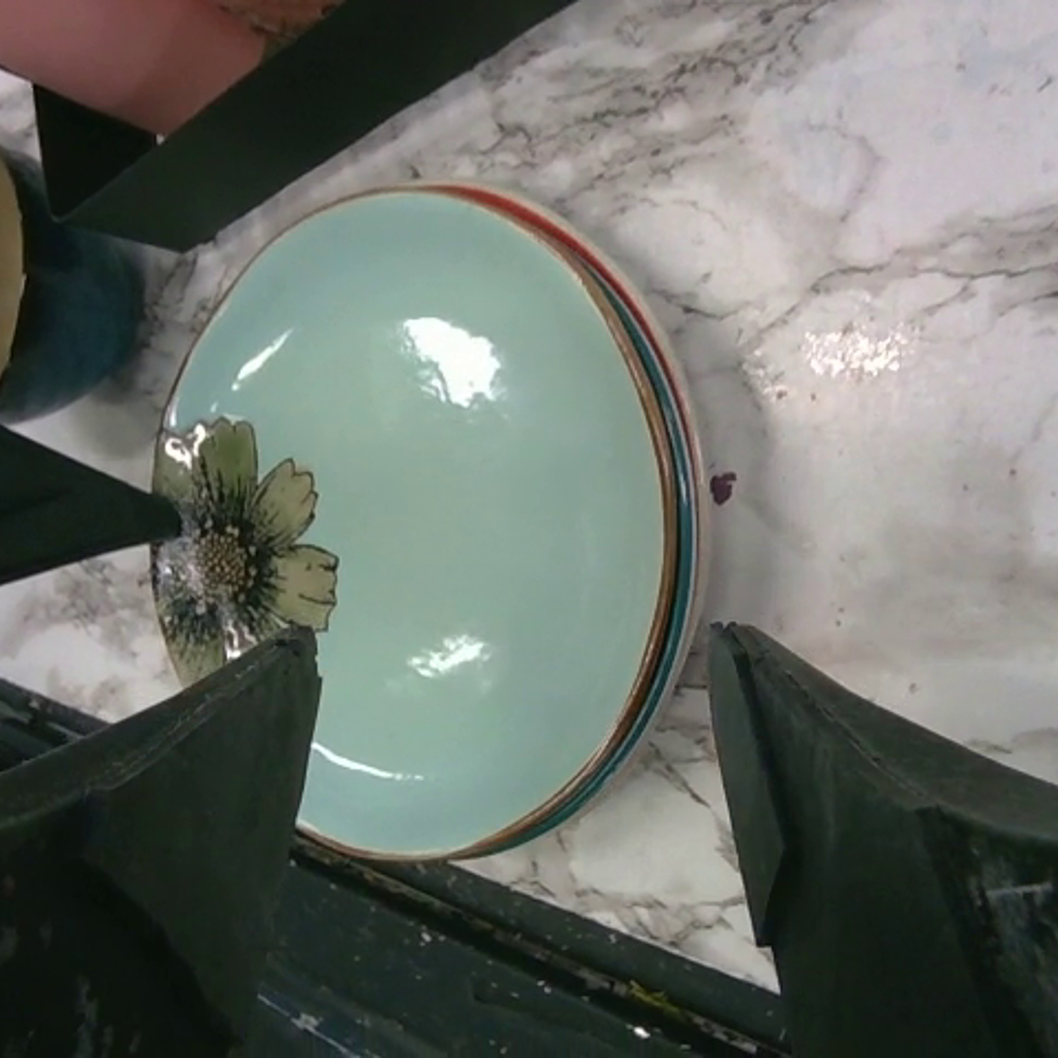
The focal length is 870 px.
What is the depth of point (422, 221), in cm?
25.2
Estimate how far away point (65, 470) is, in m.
0.284
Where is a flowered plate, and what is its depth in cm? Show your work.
Location: (415, 463)
Edge pixels: (415, 192), (415, 856)
Apparent size = 856 - 192 = 664 px
Actual size ≈ 19.4 cm
Distance = focal length · actual size / apparent size = 870 · 19.4 / 664 = 25.4 cm
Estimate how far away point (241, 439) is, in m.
0.305
